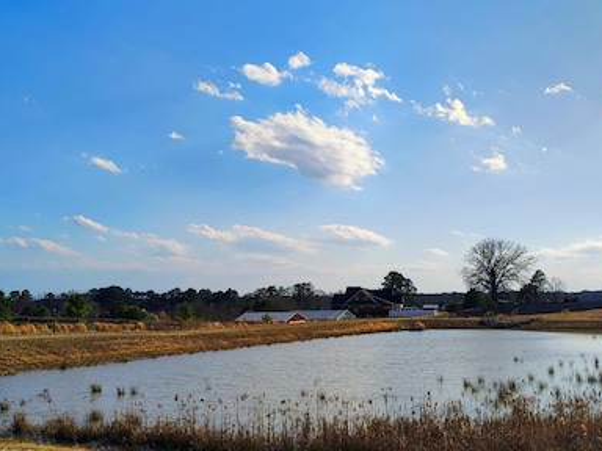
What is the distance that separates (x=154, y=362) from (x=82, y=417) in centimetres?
1638

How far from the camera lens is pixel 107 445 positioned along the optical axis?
12476mm

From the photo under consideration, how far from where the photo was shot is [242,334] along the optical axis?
47979mm

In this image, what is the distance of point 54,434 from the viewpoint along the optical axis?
1311cm

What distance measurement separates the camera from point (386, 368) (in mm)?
26518

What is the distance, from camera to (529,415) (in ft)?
37.7

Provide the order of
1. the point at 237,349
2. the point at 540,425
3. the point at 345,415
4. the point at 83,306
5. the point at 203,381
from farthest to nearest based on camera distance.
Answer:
the point at 83,306
the point at 237,349
the point at 203,381
the point at 345,415
the point at 540,425

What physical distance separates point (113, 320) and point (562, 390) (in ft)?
140

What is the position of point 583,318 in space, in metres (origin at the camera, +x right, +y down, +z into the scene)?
(32.44, 10.74, 68.76)

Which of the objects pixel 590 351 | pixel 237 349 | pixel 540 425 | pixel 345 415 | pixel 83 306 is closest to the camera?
pixel 540 425

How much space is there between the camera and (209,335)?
4414 centimetres

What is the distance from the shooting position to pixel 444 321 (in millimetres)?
76320

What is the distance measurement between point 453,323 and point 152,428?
217 feet

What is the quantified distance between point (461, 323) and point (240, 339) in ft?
125

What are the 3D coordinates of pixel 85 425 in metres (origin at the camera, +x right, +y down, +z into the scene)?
(-4.48, 4.20, 13.77)

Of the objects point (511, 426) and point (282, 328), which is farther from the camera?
point (282, 328)

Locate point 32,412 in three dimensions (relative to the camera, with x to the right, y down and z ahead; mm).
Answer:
(-6486, 4569, 16133)

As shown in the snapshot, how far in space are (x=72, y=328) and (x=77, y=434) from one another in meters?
31.6

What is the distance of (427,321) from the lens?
76753mm

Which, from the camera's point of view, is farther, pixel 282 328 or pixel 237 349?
pixel 282 328

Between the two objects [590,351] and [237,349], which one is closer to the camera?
[590,351]

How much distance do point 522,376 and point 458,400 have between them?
22.2 feet

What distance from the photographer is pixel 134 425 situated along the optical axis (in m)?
13.0
